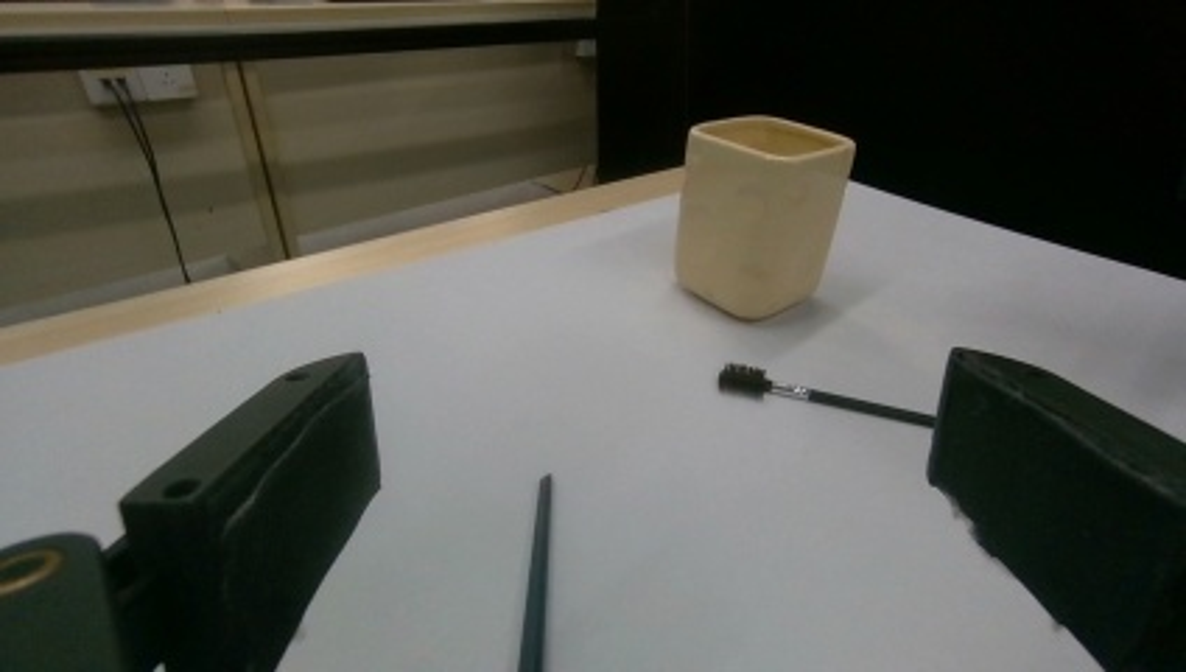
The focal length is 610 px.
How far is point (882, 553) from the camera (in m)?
0.248
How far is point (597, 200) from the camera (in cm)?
62.7
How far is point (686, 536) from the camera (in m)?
0.251
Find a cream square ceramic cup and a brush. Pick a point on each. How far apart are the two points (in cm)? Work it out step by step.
Cream square ceramic cup: at (767, 169), depth: about 33.8 cm
Brush: at (742, 379), depth: about 33.6 cm
Gap across the image: about 11.8 cm
Depth gap = 33.8 - 33.6 = 0.2 cm
Straight-line distance = sqrt(gap across the image^2 + depth gap^2) = sqrt(11.8^2 + 0.2^2) = 11.8 cm
